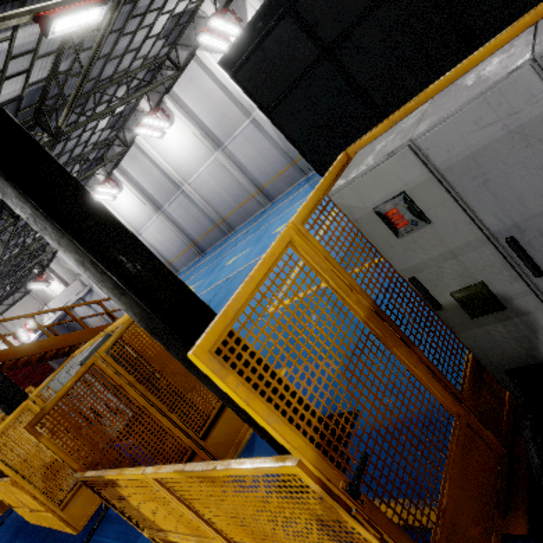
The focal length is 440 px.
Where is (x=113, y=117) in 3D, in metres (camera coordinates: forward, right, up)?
(23.42, -8.36, 8.31)

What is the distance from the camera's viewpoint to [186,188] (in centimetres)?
2672

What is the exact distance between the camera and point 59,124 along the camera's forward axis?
16.1 meters

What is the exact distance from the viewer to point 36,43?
41.1 ft

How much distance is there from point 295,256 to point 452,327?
8928mm

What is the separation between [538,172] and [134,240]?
3423 millimetres

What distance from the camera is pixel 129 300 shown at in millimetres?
4245

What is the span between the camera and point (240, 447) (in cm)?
641

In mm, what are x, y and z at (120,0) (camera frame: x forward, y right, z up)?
(11283, -4051, 7262)

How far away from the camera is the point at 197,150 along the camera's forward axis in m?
24.5

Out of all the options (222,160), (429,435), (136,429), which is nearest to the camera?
(429,435)

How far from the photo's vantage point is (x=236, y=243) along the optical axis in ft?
74.6

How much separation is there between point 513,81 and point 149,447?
5597 millimetres

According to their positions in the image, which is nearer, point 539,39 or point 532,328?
point 539,39

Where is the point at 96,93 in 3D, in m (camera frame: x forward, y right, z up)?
(19.09, -7.58, 7.82)

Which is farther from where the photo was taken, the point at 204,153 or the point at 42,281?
the point at 42,281

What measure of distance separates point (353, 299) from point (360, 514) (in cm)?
111

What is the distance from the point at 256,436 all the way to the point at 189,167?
2163cm

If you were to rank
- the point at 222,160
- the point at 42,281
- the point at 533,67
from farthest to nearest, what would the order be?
the point at 42,281 → the point at 222,160 → the point at 533,67

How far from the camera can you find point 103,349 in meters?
5.87

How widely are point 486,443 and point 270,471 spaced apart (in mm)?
1587

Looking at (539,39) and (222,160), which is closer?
(539,39)

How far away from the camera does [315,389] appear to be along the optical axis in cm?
596
